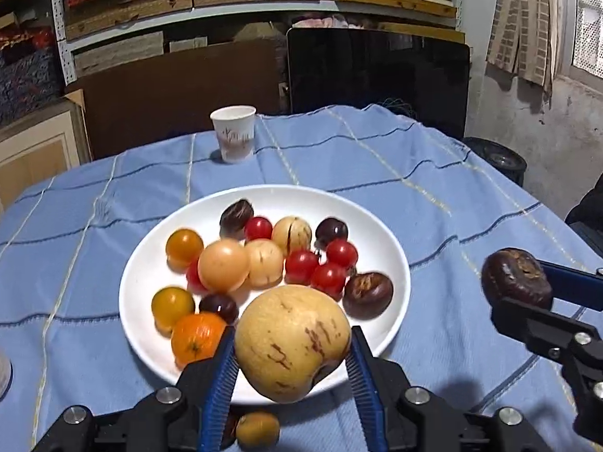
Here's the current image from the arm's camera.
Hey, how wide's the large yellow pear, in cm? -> About 3.9 centimetres
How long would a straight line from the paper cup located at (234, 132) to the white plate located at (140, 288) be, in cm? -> About 30.1 centimetres
